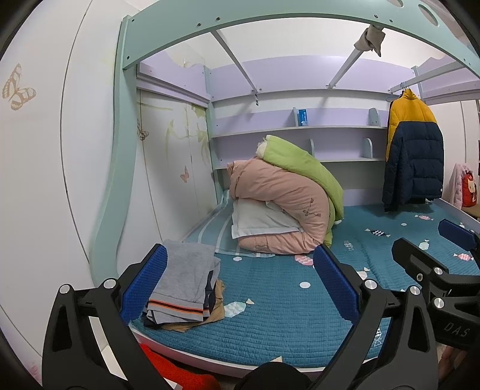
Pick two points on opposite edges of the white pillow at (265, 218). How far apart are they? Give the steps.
Physical size ≈ 15.9 cm
Endpoints: (264, 201), (267, 233)
Apparent size = √((267 - 264)² + (233 - 201)²) = 32 px
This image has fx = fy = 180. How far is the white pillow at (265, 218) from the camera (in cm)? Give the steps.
Depth = focal length · physical size / apparent size = 180 · 15.9 / 32 = 89.4 cm
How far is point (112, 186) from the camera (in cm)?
49.4
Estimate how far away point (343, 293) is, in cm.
6.9
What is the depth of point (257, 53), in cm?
111.6
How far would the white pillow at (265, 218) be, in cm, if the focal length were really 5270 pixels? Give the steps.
Depth = focal length · physical size / apparent size = 5270 · 15.9 / 32 = 2618.5 cm
